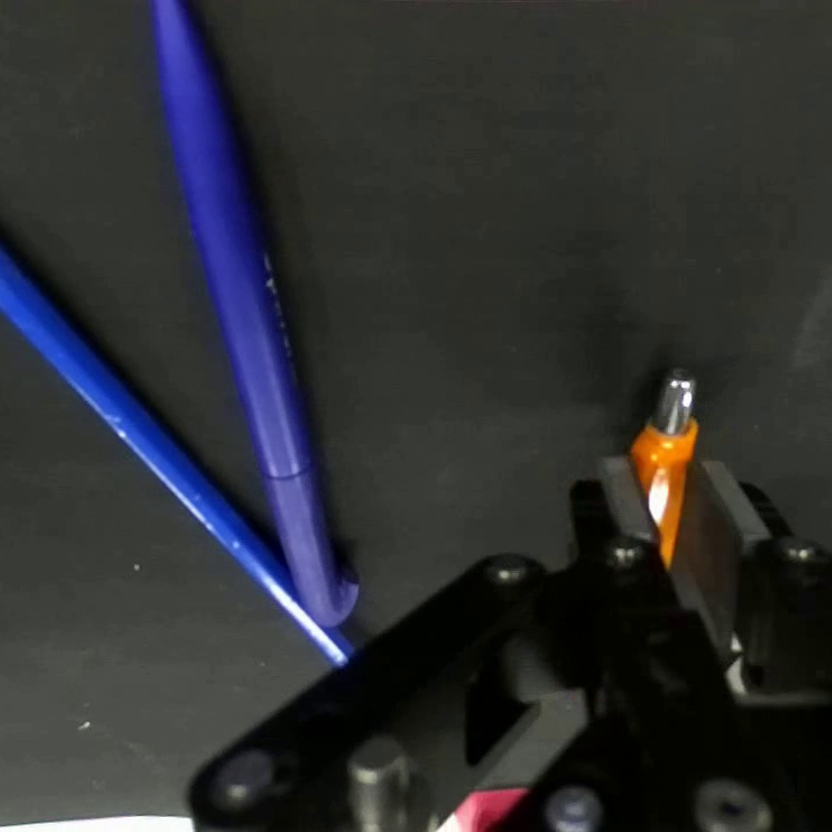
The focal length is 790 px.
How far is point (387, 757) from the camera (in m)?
0.082
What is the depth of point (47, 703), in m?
0.234
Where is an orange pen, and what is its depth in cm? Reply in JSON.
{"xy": [661, 452], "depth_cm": 16.5}
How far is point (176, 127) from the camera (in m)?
0.121
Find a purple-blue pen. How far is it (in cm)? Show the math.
Pixel: (199, 119)
Opposite edges: (219, 319), (277, 304)
Apparent span = √((277 - 219)² + (319 - 304)²) = 60 px
Actual span ≈ 1.0 cm
Distance from the camera = focal length × actual span / apparent span = 790 × 1.0 / 60 = 13.2 cm
